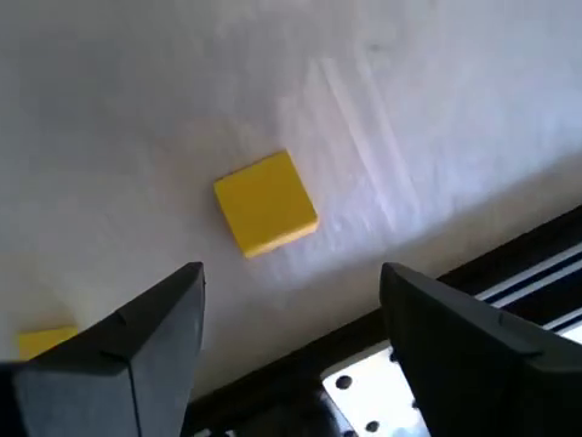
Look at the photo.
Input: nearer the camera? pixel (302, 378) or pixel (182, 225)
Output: Pixel (182, 225).
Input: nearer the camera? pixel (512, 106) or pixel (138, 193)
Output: Pixel (138, 193).
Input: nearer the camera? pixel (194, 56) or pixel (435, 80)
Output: Pixel (194, 56).
